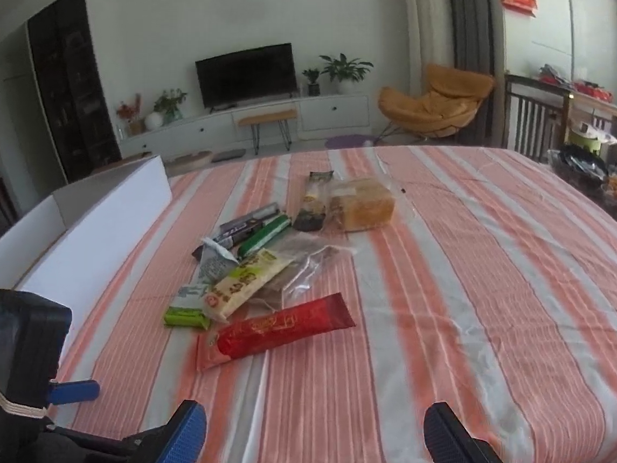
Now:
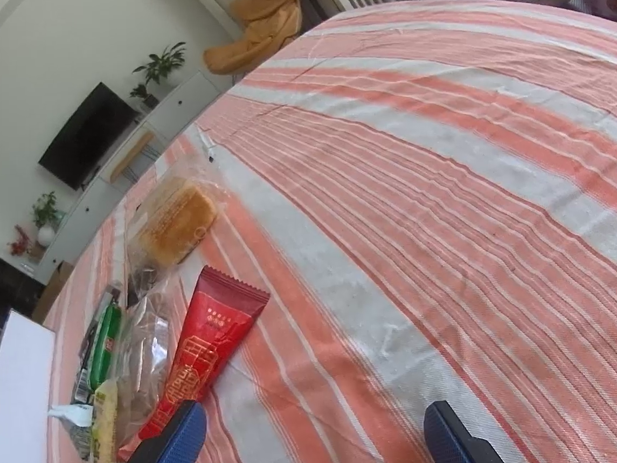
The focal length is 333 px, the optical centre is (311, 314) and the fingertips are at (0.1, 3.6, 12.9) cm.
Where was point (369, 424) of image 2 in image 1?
[450, 354]
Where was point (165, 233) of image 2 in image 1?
[364, 209]
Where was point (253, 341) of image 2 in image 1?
[398, 294]
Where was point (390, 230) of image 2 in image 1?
[487, 292]
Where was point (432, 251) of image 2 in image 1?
[502, 311]
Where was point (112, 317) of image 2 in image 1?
[283, 227]
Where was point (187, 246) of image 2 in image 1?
[363, 226]
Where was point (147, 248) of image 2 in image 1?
[349, 209]
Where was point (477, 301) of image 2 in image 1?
[513, 336]
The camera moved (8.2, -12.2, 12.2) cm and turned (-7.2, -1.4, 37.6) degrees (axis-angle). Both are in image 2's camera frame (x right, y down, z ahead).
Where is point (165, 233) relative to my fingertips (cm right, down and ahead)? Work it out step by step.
Same point in image 1: (364, 209)
Lens distortion: too large to triangulate
Estimated depth: about 24.8 cm
Right of the camera: about -11.9 cm
Down from the camera: about -6.7 cm
From the fingertips = (right, down, depth) - fingertips = (-11.9, -6.7, 24.8) - (0.1, 3.6, 12.9) = (-12.0, -10.3, 11.9) cm
Between the fingers? no
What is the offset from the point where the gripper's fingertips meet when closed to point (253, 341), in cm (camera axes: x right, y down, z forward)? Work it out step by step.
Same point in image 1: (398, 294)
Lens distortion: small
Corrected for the turn = (398, 294) rotated by (7.2, 1.4, -37.6) degrees = (364, 201)
Disparity in y = 201 - 341 = -140 px
Pixels from centre = 201 - 314 = -113 px
Depth = (focal length * move down - pixels from centre * move ahead) / disparity = (333 * (-12.2) - (-113) * 12.2) / (-140) = (-4062.6 - (-1378.6)) / (-140) = -2684 / (-140) = 19.2 cm
Right of the camera = (x - centre x) * depth / focal length = (253 - 311) * 19.2 / 333 = -3.3 cm
Down from the camera = (y - centre y) * depth / focal length = (341 - 314) * 19.2 / 333 = 1.6 cm
From the fingertips = (right, down, depth) - fingertips = (-3.3, 1.6, 19.2) - (0.1, 3.6, 12.9) = (-3.4, -2.0, 6.3) cm
Between the fingers? no
